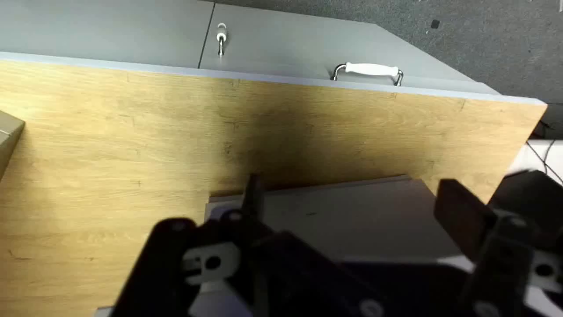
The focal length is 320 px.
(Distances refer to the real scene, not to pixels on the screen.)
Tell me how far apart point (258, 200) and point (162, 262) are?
0.054 m

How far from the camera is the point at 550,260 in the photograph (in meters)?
0.110

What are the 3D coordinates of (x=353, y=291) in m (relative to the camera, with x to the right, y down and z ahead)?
(0.016, 0.031, 0.075)

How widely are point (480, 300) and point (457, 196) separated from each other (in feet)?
0.253

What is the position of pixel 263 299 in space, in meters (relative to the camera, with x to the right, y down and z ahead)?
(-0.006, 0.044, 0.101)

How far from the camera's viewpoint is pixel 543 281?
0.113 m

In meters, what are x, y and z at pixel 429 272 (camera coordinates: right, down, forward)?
(0.043, 0.033, 0.094)

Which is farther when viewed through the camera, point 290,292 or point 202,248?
point 202,248

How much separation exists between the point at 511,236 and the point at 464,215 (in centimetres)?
2.8

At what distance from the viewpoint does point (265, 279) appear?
93 millimetres

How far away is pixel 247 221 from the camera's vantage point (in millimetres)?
123

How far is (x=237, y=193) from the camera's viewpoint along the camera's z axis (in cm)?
60.5

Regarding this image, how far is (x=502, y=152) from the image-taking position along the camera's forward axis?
2.147 feet

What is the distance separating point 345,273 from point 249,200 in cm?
6.4

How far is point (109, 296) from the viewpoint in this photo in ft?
2.287

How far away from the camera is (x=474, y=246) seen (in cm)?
12.7

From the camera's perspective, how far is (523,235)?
0.351ft

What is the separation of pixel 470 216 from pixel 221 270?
0.099 meters
